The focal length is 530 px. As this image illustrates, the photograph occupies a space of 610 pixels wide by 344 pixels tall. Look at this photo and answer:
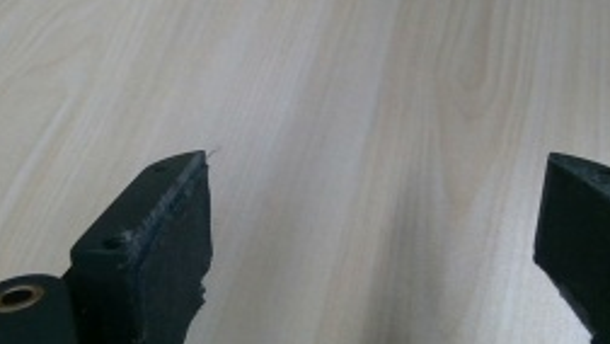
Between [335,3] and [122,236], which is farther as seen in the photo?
[335,3]

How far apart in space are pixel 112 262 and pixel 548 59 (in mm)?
191

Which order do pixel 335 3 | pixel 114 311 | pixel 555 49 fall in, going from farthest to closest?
pixel 335 3, pixel 555 49, pixel 114 311

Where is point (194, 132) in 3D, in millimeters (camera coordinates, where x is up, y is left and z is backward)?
(15, 42, -200)

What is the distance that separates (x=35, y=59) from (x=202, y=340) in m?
0.144

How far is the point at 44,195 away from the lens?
0.632ft

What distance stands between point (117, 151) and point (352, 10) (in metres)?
0.113

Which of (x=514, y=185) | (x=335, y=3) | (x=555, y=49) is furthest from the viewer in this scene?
(x=335, y=3)

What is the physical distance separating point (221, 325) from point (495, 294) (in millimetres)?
86

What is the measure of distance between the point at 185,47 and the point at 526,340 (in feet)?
0.555

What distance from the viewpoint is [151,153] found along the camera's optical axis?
0.198 metres

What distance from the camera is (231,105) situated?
0.205 meters

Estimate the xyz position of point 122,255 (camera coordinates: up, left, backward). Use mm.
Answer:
(-11, 24, -70)

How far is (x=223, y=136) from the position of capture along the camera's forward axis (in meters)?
0.199

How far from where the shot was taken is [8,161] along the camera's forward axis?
20.1cm

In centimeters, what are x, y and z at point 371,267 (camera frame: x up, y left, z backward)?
(-3.1, -2.2, -17.0)

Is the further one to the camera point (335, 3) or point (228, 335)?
point (335, 3)

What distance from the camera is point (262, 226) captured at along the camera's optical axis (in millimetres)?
180

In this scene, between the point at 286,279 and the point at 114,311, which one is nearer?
the point at 114,311

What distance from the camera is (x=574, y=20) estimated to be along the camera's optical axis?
0.698 feet

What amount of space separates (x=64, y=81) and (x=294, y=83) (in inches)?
3.76

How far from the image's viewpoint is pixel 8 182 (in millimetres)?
197

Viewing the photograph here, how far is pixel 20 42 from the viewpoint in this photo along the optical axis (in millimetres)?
231
